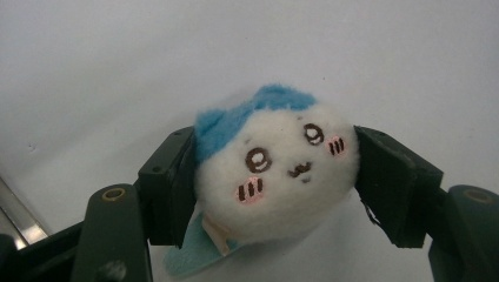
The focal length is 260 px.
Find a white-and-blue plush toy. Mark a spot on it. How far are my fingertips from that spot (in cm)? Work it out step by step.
Where the fingertips would meet: at (272, 155), depth ≈ 11.2 cm
White-and-blue plush toy: at (278, 152), depth ≈ 7.5 cm
Forward = object depth - fingertip depth = 7.5 - 11.2 = -3.7 cm
Right of the fingertips ≈ -0.2 cm
Down from the fingertips ≈ -0.3 cm
Total distance = √(forward² + right² + down²) = √((-3.7)² + (-0.2)² + (-0.3)²) = 3.7 cm
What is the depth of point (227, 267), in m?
0.102
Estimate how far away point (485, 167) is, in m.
0.126
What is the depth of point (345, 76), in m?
0.133
